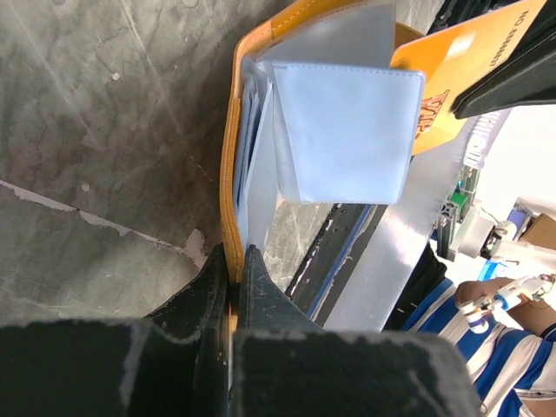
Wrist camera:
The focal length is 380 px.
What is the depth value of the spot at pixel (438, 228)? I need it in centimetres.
About 84.6 centimetres from the camera.
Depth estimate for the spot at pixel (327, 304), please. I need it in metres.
0.375 metres or so.
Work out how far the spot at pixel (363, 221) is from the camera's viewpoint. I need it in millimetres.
About 358 millimetres.
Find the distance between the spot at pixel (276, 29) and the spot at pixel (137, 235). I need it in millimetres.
Around 98 millimetres, point to point.
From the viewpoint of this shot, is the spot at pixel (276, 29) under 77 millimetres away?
No.
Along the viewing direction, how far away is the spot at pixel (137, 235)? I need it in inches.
The camera is 5.7 inches from the spot at pixel (137, 235).
